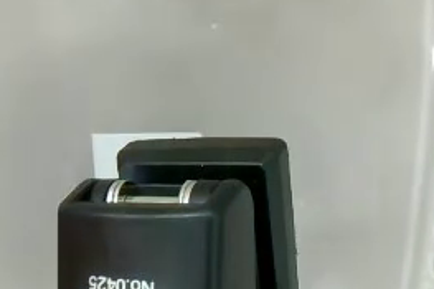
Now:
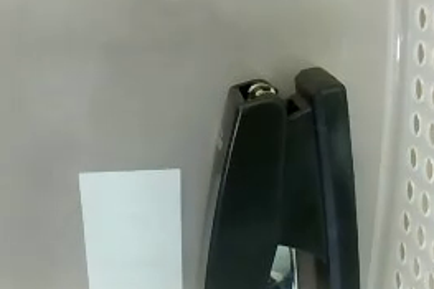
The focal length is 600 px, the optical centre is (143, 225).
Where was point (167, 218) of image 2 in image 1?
hidden
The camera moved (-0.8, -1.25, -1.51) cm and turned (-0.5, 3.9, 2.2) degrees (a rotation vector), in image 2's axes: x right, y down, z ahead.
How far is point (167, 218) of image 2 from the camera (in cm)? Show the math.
Same point in image 1: hidden, so can't triangulate
Estimated depth ≈ 21.3 cm
